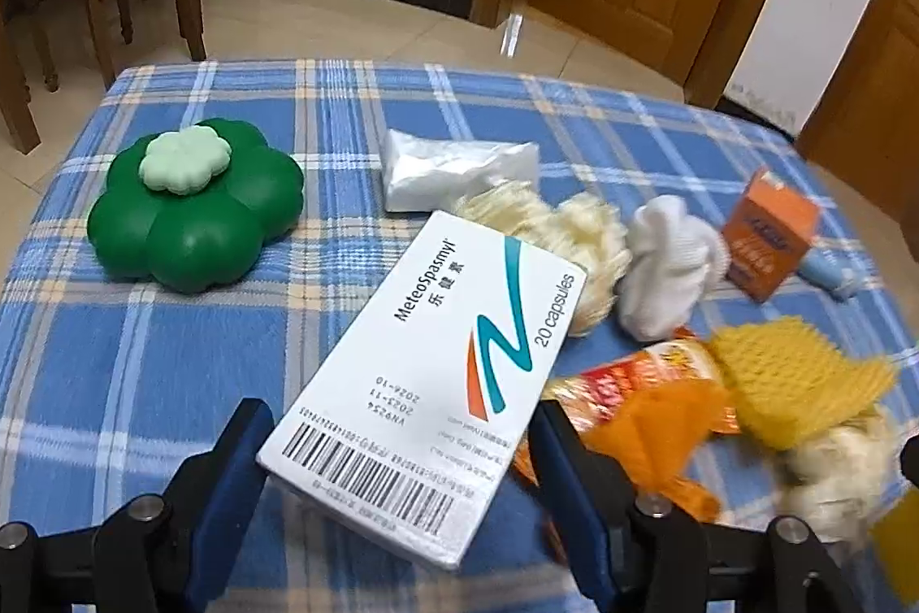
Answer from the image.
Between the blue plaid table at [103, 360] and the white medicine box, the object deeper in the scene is the blue plaid table.
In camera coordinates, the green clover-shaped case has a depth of 0.180 meters.
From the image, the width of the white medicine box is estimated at 0.048 meters.
